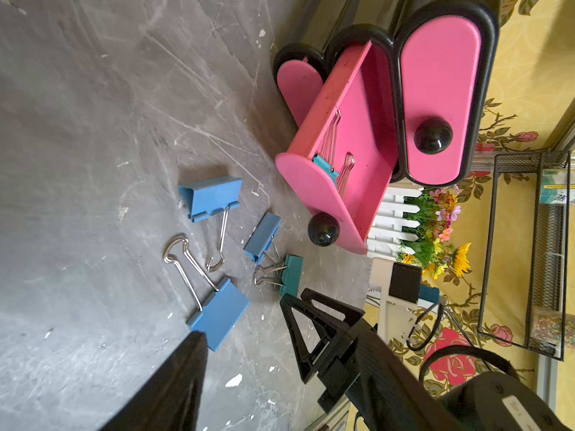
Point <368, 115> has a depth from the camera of 29.0 centimetres.
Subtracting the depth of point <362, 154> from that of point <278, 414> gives 6.4 centimetres.
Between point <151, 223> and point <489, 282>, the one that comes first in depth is point <151, 223>.
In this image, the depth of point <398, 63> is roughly 20.6 centimetres.
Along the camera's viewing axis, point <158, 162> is 16.6 centimetres out.
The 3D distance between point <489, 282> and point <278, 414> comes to 64.2 centimetres.
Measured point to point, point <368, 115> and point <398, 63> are 8.4 centimetres apart.
